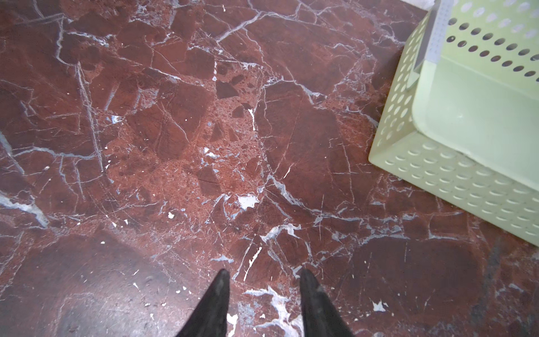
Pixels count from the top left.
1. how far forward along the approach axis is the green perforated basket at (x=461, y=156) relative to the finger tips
0.070 m
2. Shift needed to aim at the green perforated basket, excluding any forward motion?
0.153 m to the right, then 0.031 m up
